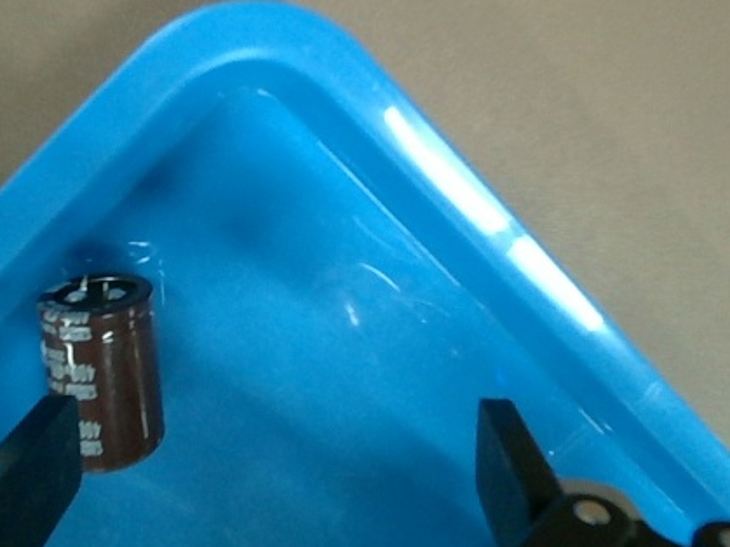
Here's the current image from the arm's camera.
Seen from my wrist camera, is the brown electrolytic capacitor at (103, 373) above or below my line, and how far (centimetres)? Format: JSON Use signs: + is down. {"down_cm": -1.4}
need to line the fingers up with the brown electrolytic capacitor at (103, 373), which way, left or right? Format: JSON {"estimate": "left"}
